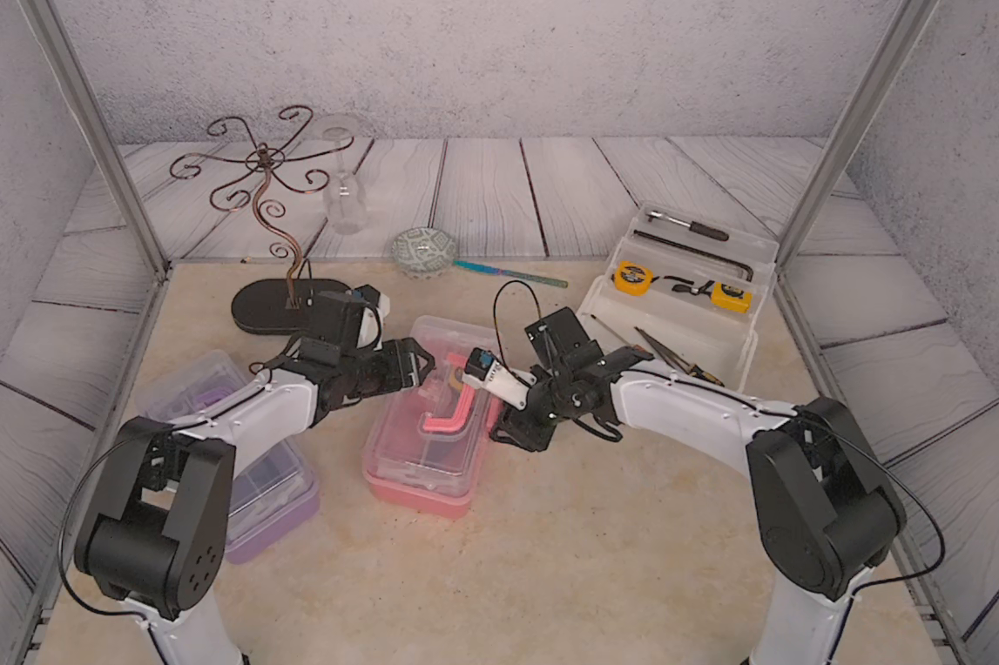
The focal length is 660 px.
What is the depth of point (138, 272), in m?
1.22
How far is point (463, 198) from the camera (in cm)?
116.7
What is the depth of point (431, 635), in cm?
80.9
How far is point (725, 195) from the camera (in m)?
1.17
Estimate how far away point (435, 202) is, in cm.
118.0
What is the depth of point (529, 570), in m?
0.87
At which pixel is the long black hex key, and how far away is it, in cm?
(749, 270), 106.0 cm
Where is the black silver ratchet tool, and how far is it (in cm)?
(651, 214), 114.0 cm
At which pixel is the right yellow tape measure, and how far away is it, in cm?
(742, 304), 103.5 cm
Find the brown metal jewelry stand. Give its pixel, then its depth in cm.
(288, 303), 114.4 cm
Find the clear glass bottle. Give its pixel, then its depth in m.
(346, 201), 1.064 m
